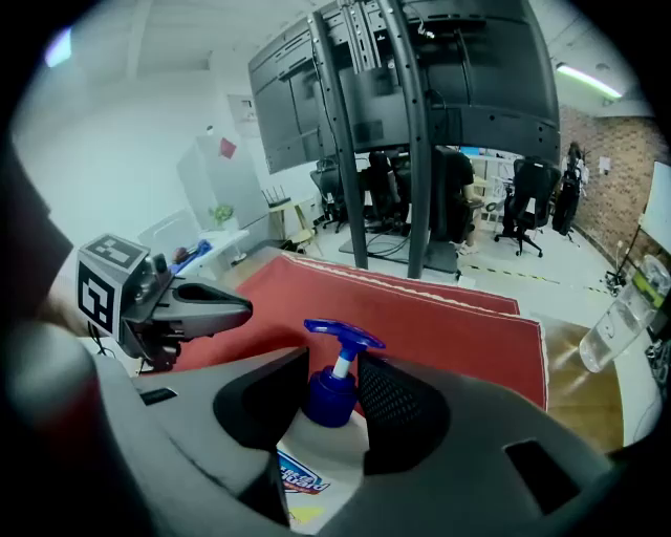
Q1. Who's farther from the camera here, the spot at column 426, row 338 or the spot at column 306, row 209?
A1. The spot at column 306, row 209

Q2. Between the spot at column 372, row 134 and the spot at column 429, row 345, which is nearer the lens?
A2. The spot at column 429, row 345

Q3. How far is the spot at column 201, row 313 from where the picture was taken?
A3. Approximately 12.9 centimeters

